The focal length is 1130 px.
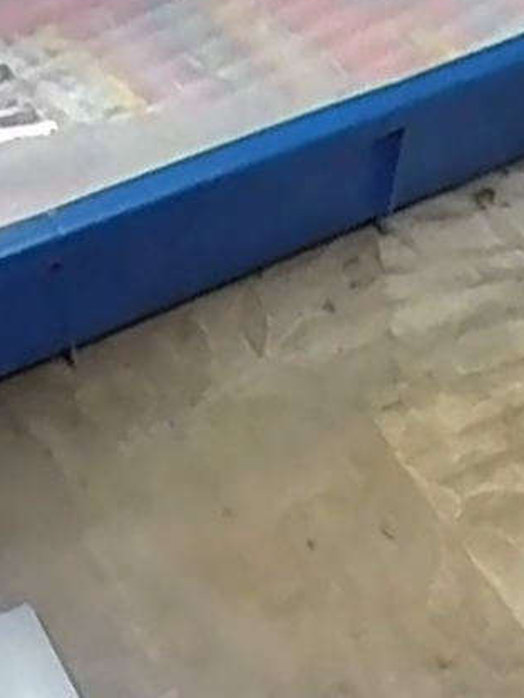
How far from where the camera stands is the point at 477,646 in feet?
1.168

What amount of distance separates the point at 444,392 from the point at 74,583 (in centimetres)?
15.3

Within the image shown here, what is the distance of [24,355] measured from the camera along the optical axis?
410 mm

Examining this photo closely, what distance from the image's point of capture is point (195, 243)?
414 mm

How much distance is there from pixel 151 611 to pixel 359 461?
0.093 metres

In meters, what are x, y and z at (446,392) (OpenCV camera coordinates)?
(0.069, 0.016, 0.423)

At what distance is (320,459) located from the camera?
0.402m

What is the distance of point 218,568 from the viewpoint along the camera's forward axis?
371 mm

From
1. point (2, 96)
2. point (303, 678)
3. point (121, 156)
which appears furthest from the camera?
point (2, 96)

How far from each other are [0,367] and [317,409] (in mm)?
116

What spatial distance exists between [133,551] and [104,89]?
0.239m

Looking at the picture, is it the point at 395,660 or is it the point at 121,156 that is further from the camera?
the point at 121,156

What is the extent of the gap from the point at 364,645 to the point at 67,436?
12.8 centimetres

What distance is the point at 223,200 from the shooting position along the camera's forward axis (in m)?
0.400

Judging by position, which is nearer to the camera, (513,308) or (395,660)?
(395,660)

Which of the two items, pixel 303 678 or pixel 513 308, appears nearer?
pixel 303 678

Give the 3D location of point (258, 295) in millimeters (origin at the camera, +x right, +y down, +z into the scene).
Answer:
(-1, -22, 454)

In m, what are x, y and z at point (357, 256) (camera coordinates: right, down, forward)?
(0.040, -0.038, 0.471)

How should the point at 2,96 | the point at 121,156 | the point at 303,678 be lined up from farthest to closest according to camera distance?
the point at 2,96 → the point at 121,156 → the point at 303,678

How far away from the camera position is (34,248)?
1.196 ft

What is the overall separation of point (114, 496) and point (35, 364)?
6.7 centimetres

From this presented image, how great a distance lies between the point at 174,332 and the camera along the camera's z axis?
43.8cm

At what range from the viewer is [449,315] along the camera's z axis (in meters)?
0.448
